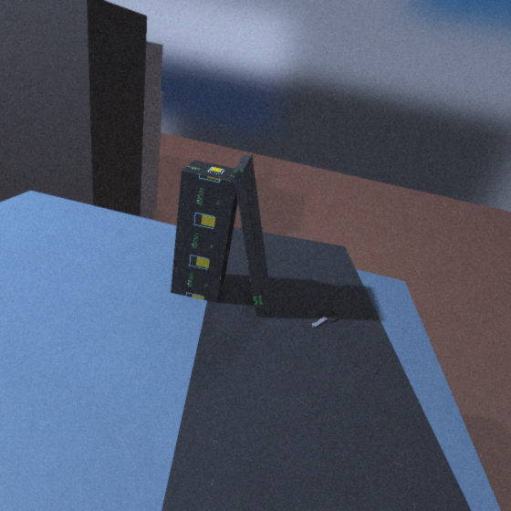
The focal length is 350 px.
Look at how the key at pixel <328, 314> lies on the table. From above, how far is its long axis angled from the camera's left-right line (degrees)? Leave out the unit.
46

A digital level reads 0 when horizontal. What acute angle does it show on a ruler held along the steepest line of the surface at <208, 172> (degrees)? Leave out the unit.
2

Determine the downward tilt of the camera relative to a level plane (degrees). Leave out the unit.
28

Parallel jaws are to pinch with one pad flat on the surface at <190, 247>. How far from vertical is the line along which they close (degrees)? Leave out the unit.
90

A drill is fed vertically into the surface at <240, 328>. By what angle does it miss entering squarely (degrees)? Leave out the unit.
0

